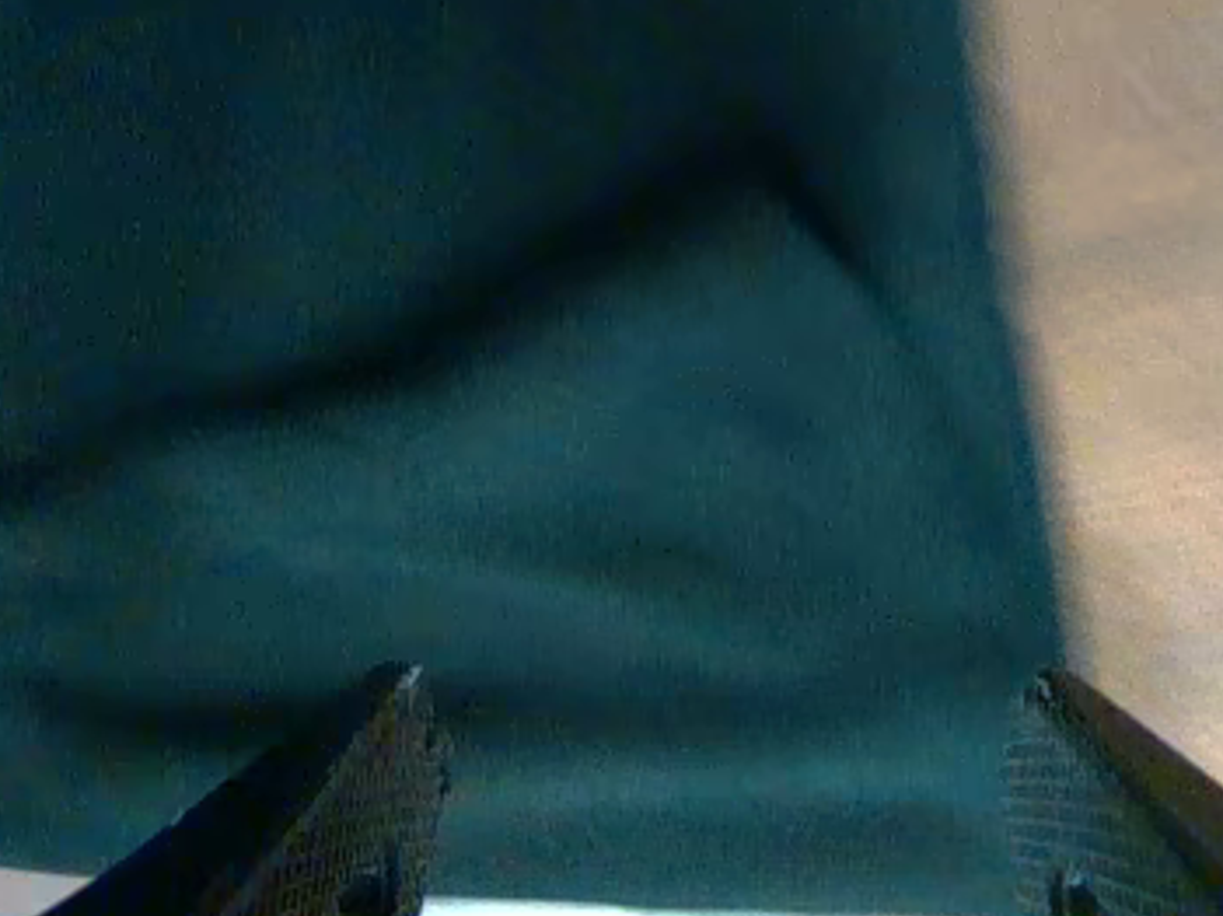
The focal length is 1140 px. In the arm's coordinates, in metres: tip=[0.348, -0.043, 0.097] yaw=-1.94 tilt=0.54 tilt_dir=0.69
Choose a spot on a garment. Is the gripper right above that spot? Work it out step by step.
Garment: at (305, 263)
Spot straight below the gripper: (1017, 426)
Offset right in the image ≈ -0.160 m
Offset up in the image ≈ 0.015 m
Image right, in the arm's axes = (cos(yaw), sin(yaw)) = (cos(-1.94), sin(-1.94)) = (-0.361, -0.933)
Image up, in the arm's axes = (-sin(yaw), cos(yaw)) = (0.933, -0.361)
Move = offset right × image right + offset up × image up = -0.160 × (-0.361, -0.933) + 0.015 × (0.933, -0.361) = (0.072, 0.144) m
Goal = tip + move = (0.348, -0.043) + (0.072, 0.144) = (0.420, 0.101) m
Distance to move = √(0.072² + 0.144²) = 0.161 m
Lined up (within 0.02 m)? 0.161 ≥ 0.02, so no
